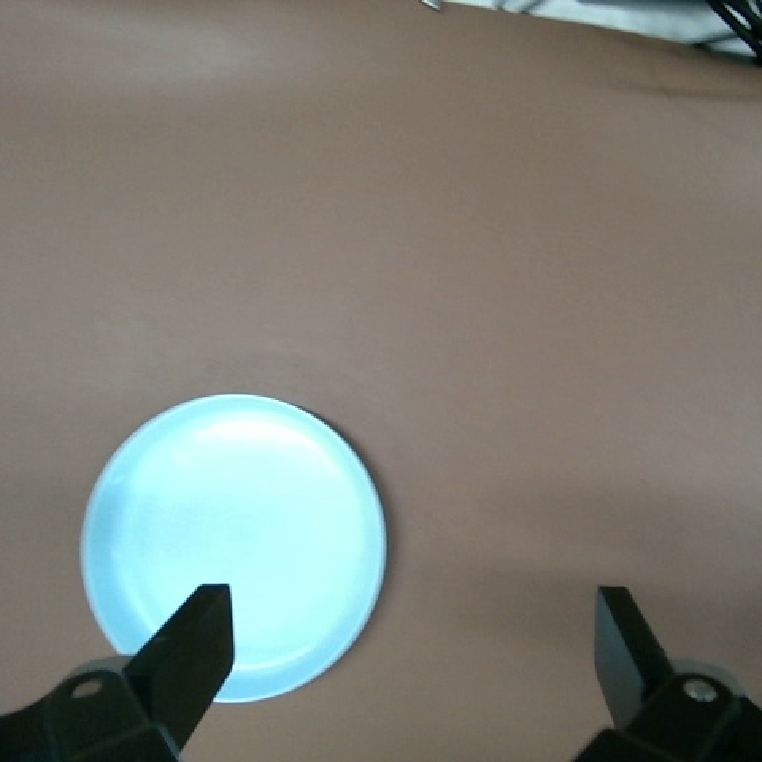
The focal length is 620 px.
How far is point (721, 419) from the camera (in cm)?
39.4
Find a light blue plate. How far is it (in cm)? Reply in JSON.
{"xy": [234, 491], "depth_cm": 38.9}
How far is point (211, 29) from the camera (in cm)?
42.5
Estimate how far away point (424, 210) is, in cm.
41.0
